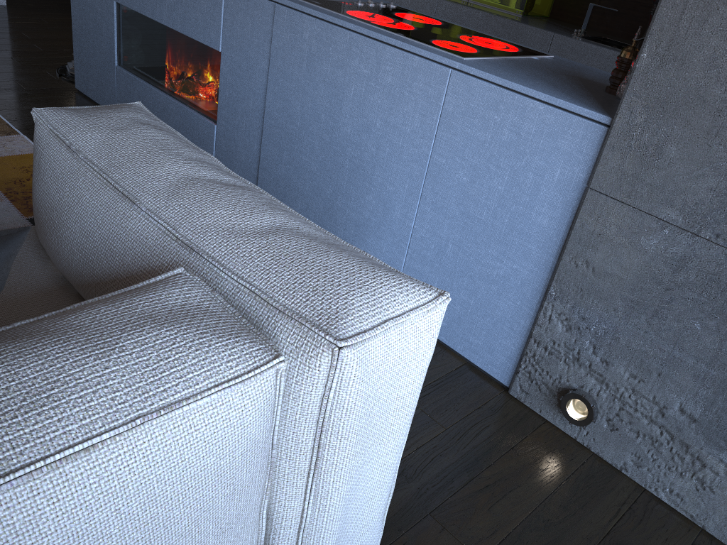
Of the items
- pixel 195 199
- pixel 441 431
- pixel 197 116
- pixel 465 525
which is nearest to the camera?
pixel 195 199

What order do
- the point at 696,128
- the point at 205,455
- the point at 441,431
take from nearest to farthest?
the point at 205,455 < the point at 696,128 < the point at 441,431

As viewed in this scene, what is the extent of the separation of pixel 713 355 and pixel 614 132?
555 millimetres

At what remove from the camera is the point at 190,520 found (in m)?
0.79

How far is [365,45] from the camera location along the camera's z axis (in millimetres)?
1935

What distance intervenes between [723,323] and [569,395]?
1.44 feet

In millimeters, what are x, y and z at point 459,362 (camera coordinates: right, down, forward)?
(301, 268, 1969)

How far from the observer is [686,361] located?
1.47 meters

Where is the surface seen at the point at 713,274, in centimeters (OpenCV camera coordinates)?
(77, 0, 138)

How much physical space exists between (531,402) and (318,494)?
97cm

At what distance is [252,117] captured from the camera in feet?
7.99

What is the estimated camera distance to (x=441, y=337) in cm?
202

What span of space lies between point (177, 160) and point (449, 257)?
3.04 feet

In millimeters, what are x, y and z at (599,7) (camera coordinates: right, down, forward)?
(1621, -1849, 4323)

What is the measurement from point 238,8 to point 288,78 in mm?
370

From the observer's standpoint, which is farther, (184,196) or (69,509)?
(184,196)

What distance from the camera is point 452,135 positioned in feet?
5.88

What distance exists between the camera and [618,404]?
162 cm

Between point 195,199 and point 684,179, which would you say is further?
point 684,179

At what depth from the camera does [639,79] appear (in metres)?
1.39

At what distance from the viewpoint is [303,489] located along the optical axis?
1.01 meters

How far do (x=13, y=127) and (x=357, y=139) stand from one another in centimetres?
181

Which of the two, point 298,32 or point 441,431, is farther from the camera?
point 298,32
